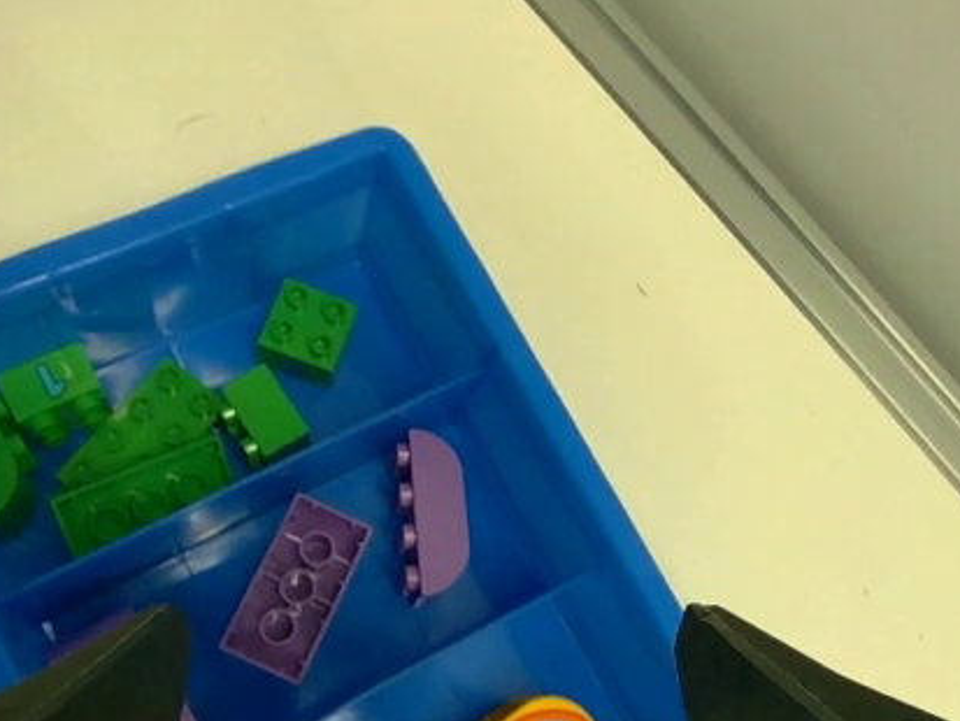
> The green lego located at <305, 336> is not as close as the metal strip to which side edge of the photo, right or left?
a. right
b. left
a. right
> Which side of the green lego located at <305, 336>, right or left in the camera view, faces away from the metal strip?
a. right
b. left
b. left
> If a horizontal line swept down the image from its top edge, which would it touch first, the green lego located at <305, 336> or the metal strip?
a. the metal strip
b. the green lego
a. the metal strip
